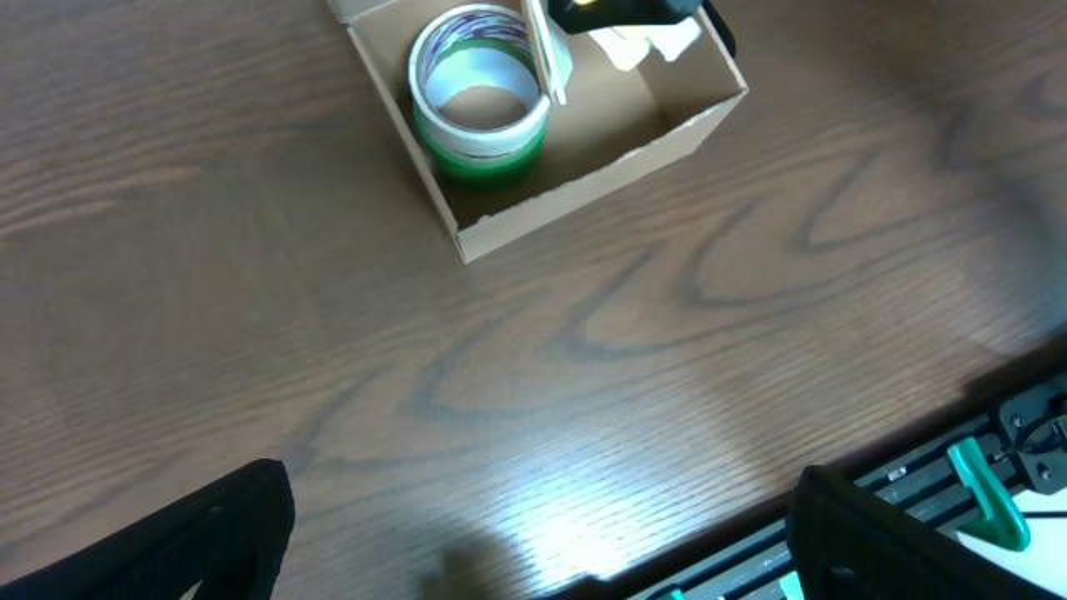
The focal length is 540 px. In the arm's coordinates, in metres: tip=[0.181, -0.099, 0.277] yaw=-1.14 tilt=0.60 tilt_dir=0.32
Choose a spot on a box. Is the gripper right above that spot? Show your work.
Box: at (639, 115)
Where the gripper would land: (503, 405)
Error right in the picture ~ 0.099 m
Error up in the picture ~ 0.218 m
Picture right, in the arm's axes = (cos(yaw), sin(yaw)) = (cos(-1.14), sin(-1.14)) = (0.418, -0.909)
Picture up, in the arm's axes = (-sin(yaw), cos(yaw)) = (0.909, 0.418)
Move = error right * picture right + error up * picture up = 0.099 * (0.418, -0.909) + 0.218 * (0.909, 0.418) = (0.240, 0.001) m
New position = tip + move = (0.181, -0.099) + (0.240, 0.001) = (0.421, -0.098) m
Length of the move = sqrt(0.240**2 + 0.001**2) = 0.240 m
Lined up (within 0.02 m)? 0.240 >= 0.02, so no
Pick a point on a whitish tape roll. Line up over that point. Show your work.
Whitish tape roll: at (472, 44)
Where the gripper would land: (503, 405)
Error right in the picture ~ -0.026 m
Error up in the picture ~ 0.236 m
Picture right, in the arm's axes = (cos(yaw), sin(yaw)) = (cos(-1.14), sin(-1.14)) = (0.418, -0.909)
Picture up, in the arm's axes = (-sin(yaw), cos(yaw)) = (0.909, 0.418)
Move = error right * picture right + error up * picture up = -0.026 * (0.418, -0.909) + 0.236 * (0.909, 0.418) = (0.204, 0.122) m
New position = tip + move = (0.181, -0.099) + (0.204, 0.122) = (0.385, 0.023) m
Length of the move = sqrt(0.204**2 + 0.122**2) = 0.238 m
Lined up before moving (within 0.02 m)? 0.238 >= 0.02, so no
